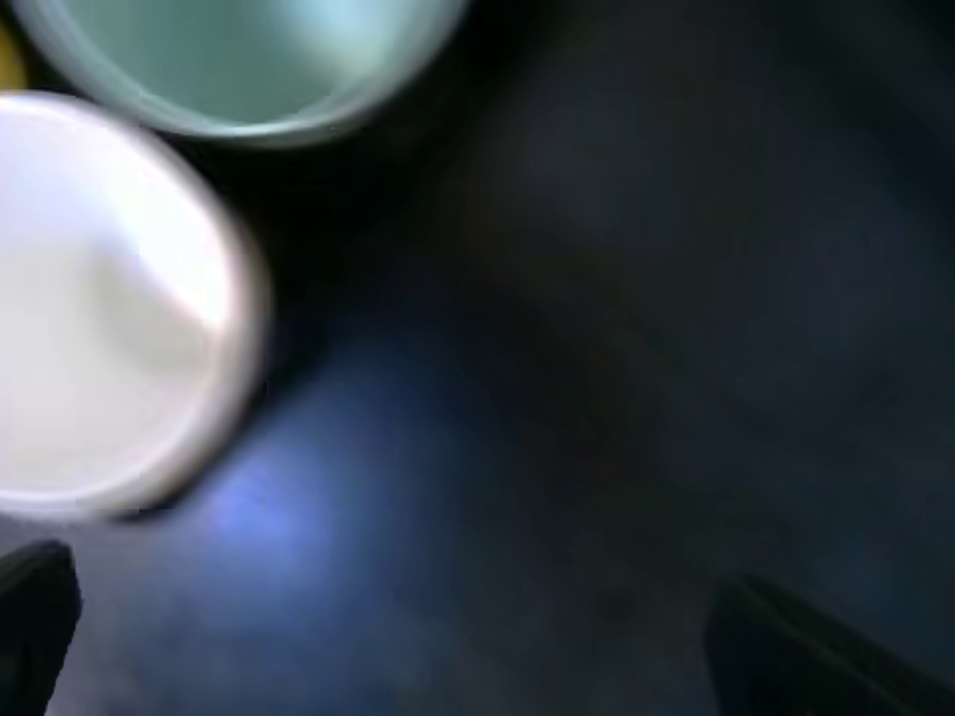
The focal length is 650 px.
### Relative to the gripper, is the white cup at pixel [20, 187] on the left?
Yes.

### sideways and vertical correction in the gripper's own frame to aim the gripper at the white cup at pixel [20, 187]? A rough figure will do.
Left by 0.07 m; up by 0.05 m.

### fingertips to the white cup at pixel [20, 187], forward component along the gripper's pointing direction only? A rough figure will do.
0.04 m.

